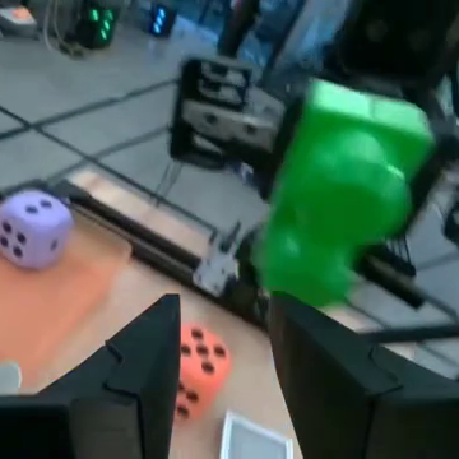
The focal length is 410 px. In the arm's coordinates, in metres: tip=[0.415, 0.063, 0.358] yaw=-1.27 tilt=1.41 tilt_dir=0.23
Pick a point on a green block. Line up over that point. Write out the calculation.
Green block: pixel (342, 191)
Spot straight below the gripper: below the image
Offset right in the image ≈ 0.016 m
Offset up in the image ≈ 0.009 m
Image right, in the arm's axes = (cos(yaw), sin(yaw)) = (cos(-1.27), sin(-1.27)) = (0.296, -0.955)
Image up, in the arm's axes = (-sin(yaw), cos(yaw)) = (0.955, 0.296)
Move = offset right · image right + offset up · image up = 0.016 · (0.296, -0.955) + 0.009 · (0.955, 0.296) = (0.013, -0.013) m
New position = tip + move = (0.415, 0.063) + (0.013, -0.013) = (0.428, 0.050) m
Distance to move = √(0.013² + (-0.013)²) = 0.018 m
Lined up to begin with (within 0.02 m)? 0.018 < 0.02, so yes
